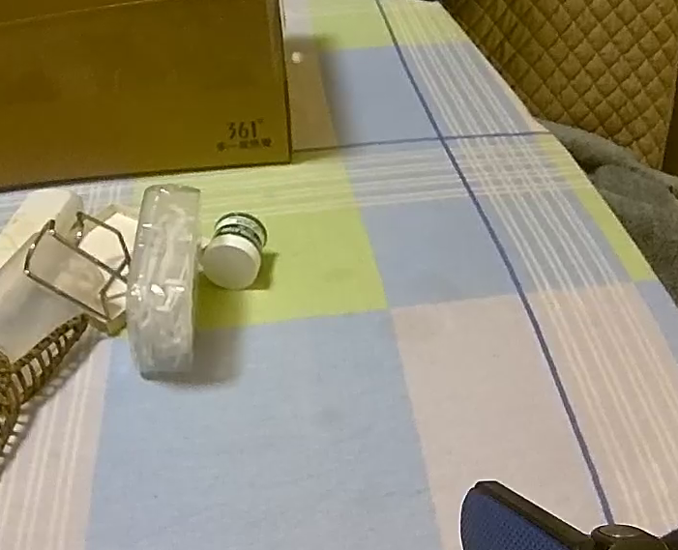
[INFO] closer to viewer the spot at [620, 173] vs the spot at [272, 160]: spot at [272, 160]
[INFO] closer to viewer the spot at [518, 223] vs the spot at [371, 63]: spot at [518, 223]
[INFO] closer to viewer the spot at [537, 285] vs the spot at [328, 204]: spot at [537, 285]
[INFO] the spot at [537, 285] → the spot at [272, 160] length (inches): 8.0
